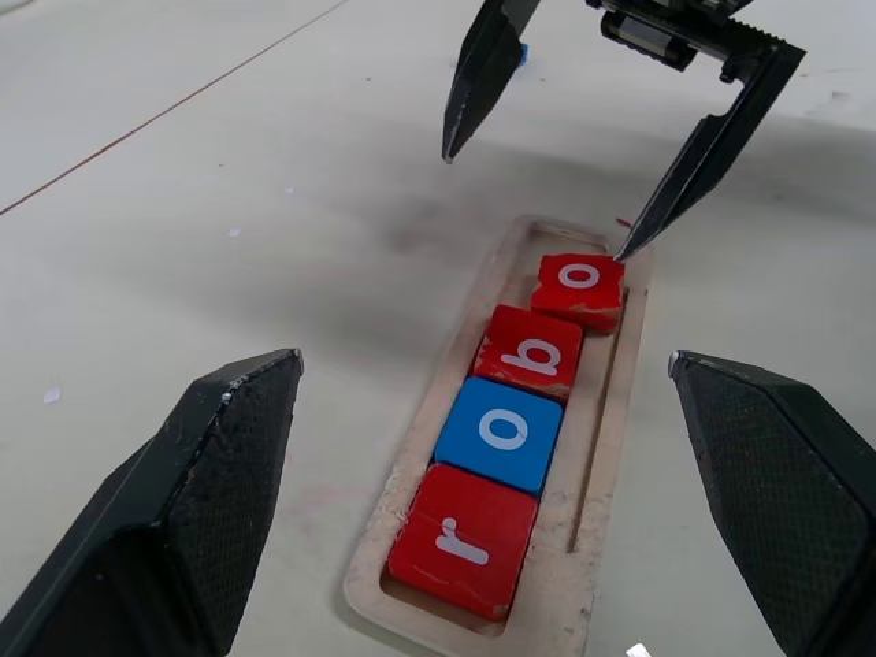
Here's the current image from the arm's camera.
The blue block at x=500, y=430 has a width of 31mm.
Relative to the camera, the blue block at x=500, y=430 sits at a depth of 155mm.
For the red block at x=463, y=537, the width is 30mm.
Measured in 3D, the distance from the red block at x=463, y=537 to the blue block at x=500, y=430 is 33mm.
